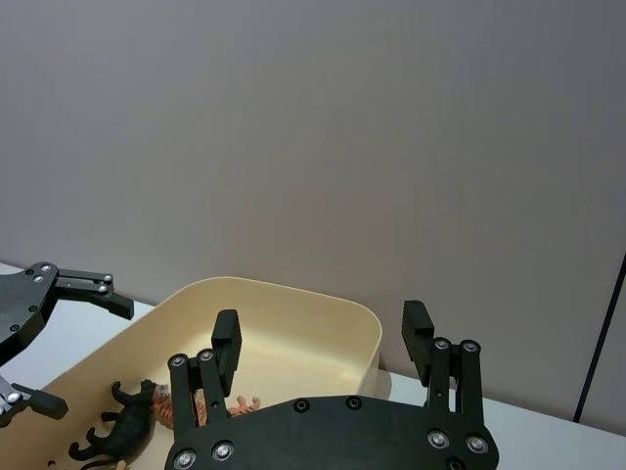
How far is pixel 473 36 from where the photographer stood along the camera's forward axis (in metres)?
0.263

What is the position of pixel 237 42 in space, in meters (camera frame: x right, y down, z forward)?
(-0.066, -0.171, 0.339)

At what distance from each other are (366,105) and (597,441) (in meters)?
0.355

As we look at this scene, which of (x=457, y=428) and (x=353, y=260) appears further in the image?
(x=353, y=260)

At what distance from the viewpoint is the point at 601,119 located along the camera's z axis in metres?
0.248

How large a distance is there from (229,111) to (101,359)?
27.2 cm

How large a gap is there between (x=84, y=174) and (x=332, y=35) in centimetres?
39.2

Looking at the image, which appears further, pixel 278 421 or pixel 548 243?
pixel 548 243

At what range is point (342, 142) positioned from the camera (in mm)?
336

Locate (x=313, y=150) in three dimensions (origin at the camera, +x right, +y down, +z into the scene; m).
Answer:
(0.002, -0.078, 0.352)

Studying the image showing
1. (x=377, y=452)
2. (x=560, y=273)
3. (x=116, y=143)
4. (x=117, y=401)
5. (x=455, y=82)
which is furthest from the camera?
(x=116, y=143)

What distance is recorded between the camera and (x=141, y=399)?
0.379 metres

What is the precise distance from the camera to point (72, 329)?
54.0cm

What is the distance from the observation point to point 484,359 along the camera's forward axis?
37.5 centimetres

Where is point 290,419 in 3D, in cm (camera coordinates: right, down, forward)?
(-0.6, 5.2, 10.9)

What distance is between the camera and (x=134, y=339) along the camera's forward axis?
40.3cm

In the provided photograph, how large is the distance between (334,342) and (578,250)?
25.4 cm

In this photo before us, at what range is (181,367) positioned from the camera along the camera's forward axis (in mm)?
145

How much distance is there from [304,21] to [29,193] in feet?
1.733

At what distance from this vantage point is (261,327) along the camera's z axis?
1.562 ft

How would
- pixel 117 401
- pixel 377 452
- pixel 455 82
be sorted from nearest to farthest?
1. pixel 377 452
2. pixel 455 82
3. pixel 117 401

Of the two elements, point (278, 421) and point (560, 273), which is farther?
point (560, 273)

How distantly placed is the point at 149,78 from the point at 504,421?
0.488 metres
